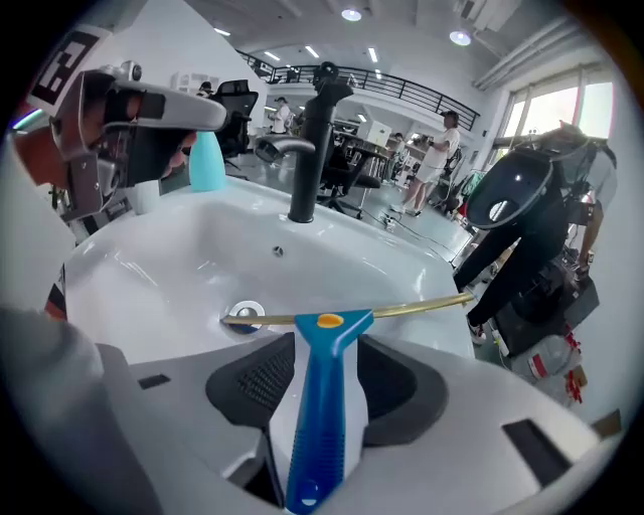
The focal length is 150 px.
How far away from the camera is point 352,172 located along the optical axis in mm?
981

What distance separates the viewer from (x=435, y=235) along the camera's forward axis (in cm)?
205.0

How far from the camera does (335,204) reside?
1.38m

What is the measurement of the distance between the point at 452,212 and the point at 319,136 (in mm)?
5016

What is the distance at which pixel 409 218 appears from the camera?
2.21m

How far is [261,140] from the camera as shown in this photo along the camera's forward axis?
5.16 inches

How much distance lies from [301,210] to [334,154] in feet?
3.44

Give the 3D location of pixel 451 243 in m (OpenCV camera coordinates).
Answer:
(2.072, -0.257, 2.066)

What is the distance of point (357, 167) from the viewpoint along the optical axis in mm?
942

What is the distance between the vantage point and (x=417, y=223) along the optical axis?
215.2cm

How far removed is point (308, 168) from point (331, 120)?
0.258 ft

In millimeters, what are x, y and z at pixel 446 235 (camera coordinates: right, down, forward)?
(2155, -421, 2265)

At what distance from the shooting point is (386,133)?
4.560 feet

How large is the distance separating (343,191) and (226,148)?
1.19m
